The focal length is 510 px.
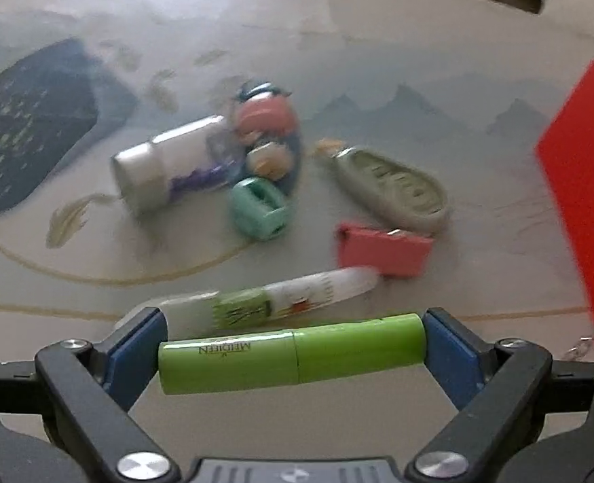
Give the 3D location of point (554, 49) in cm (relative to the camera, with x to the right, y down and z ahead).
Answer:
(32.9, -23.7, 55.4)

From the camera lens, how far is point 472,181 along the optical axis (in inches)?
14.24

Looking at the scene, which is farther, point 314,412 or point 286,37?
point 286,37

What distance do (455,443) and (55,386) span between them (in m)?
0.068

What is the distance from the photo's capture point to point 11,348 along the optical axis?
0.218 m

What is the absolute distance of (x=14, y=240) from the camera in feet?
0.826

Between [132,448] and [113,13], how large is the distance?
423mm

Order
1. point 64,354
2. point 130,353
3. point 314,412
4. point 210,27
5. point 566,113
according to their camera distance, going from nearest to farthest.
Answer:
point 64,354 → point 130,353 → point 314,412 → point 566,113 → point 210,27

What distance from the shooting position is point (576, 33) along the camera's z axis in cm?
61.7

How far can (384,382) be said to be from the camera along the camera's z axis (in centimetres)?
25.4

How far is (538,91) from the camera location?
47.3 centimetres

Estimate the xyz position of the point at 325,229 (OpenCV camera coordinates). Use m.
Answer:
(0.017, -0.007, 0.305)

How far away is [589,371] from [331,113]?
308 mm

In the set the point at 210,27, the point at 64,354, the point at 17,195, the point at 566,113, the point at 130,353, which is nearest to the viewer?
the point at 64,354

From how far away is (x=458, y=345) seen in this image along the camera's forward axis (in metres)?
0.117

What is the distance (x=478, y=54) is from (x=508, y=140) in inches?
5.41

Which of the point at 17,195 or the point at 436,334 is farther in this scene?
the point at 17,195

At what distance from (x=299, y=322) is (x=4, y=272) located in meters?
0.160

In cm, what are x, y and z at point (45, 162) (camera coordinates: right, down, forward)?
(-15.6, -4.6, 28.7)

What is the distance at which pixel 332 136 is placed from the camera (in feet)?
1.172

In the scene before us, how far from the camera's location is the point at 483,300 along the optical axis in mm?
299

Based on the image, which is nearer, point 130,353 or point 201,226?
point 130,353
